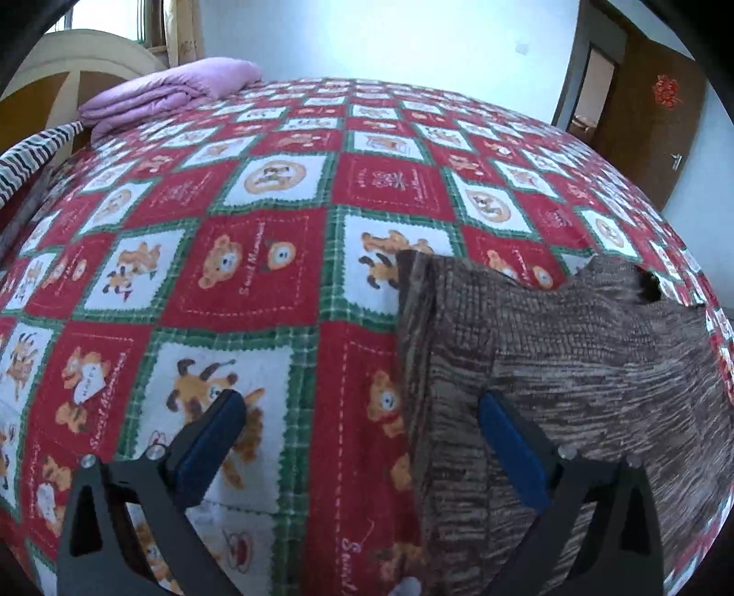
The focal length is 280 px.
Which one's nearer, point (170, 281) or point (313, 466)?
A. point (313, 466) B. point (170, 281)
A
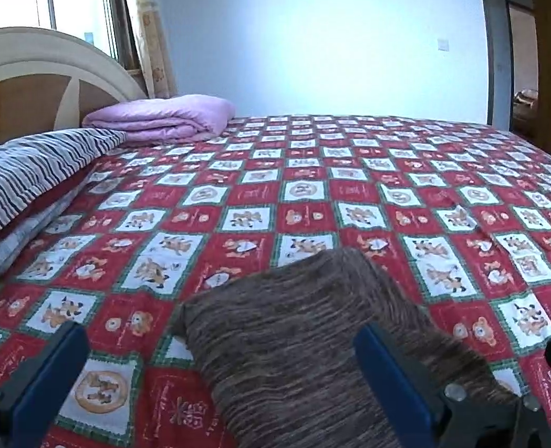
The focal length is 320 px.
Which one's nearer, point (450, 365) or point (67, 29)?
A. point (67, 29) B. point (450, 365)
B
